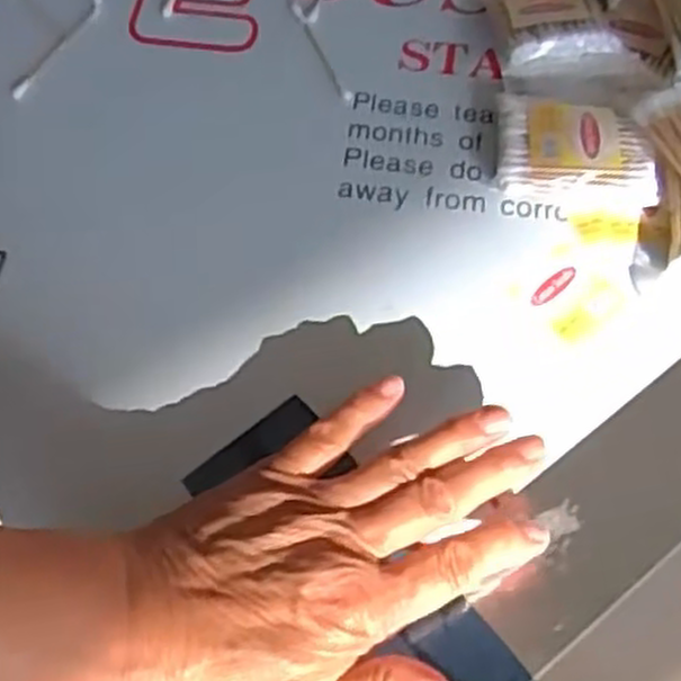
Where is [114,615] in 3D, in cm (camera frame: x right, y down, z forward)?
(-7.2, 8.7, 29.6)

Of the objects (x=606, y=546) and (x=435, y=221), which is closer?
(x=606, y=546)

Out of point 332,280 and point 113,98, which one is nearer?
point 332,280

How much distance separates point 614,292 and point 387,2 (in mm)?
212

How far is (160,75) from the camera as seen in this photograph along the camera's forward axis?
18.70 inches

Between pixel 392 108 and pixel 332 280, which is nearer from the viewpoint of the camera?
pixel 332 280

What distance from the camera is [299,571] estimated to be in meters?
0.311

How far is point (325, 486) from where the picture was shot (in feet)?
1.097

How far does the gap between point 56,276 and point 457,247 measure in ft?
0.610

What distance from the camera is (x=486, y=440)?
1.116 ft

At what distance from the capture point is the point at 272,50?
1.564 ft

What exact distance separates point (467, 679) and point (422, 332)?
14.3cm

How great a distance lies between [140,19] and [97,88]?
0.156 feet

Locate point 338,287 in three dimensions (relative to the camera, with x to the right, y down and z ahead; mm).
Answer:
(-1, -24, 412)

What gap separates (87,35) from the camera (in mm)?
483

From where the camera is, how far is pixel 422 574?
32.0 centimetres

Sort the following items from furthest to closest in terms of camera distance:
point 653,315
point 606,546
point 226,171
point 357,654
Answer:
point 226,171 → point 653,315 → point 606,546 → point 357,654

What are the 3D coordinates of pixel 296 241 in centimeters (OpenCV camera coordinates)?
(-2.1, -4.7, 42.7)

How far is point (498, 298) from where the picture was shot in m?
0.405

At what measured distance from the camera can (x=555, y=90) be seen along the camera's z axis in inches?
17.26

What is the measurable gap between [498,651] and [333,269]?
0.178 m

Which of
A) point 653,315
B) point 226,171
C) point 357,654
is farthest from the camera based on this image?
point 226,171

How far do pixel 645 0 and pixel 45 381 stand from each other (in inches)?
13.75
